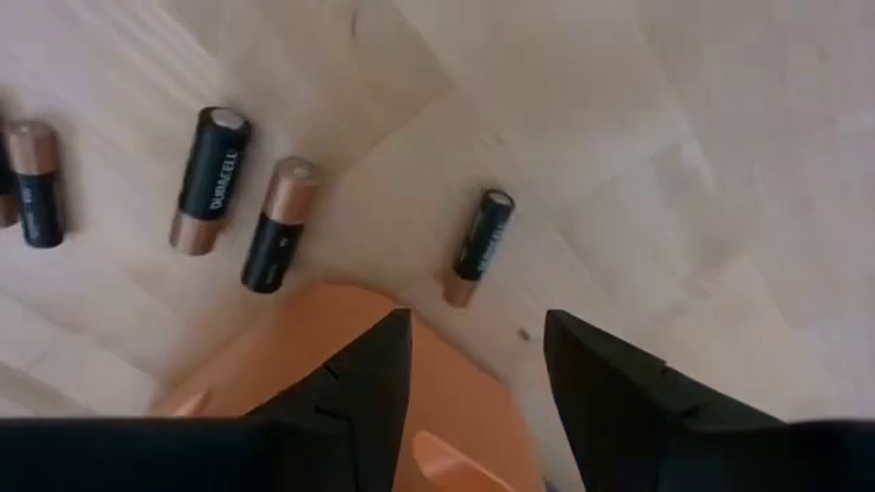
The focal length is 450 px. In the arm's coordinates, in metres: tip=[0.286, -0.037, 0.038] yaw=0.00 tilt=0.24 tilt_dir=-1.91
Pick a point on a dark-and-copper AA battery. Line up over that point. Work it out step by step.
Dark-and-copper AA battery: at (496, 202)
Spot straight below the gripper: (484, 240)
Offset right in the picture ≈ 0.003 m
Offset up in the picture ≈ 0.013 m
Picture right, in the arm's axes = (cos(yaw), sin(yaw)) = (cos(0.00), sin(0.00)) = (1.000, 0.000)
Picture up, in the arm's axes = (-sin(yaw), cos(yaw)) = (0.000, 1.000)
Move = offset right · picture right + offset up · picture up = 0.003 · (1.000, 0.000) + 0.013 · (0.000, 1.000) = (0.003, 0.013) m
Goal = tip + move = (0.286, -0.037) + (0.003, 0.013) = (0.289, -0.024) m
Length of the move = √(0.003² + 0.013²) = 0.013 m
Lined up before the move (within 0.02 m)? 0.013 < 0.02, so yes
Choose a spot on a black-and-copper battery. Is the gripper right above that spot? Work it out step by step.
Black-and-copper battery: at (223, 131)
Spot straight below the gripper: (484, 240)
Offset right in the picture ≈ -0.075 m
Offset up in the picture ≈ 0.035 m
Picture right, in the arm's axes = (cos(yaw), sin(yaw)) = (cos(0.00), sin(0.00)) = (1.000, 0.000)
Picture up, in the arm's axes = (-sin(yaw), cos(yaw)) = (0.000, 1.000)
Move = offset right · picture right + offset up · picture up = -0.075 · (1.000, 0.000) + 0.035 · (0.000, 1.000) = (-0.075, 0.035) m
Goal = tip + move = (0.286, -0.037) + (-0.075, 0.035) = (0.211, -0.002) m
Length of the move = √((-0.075)² + 0.035²) = 0.083 m
Lined up (within 0.02 m)? 0.083 ≥ 0.02, so no
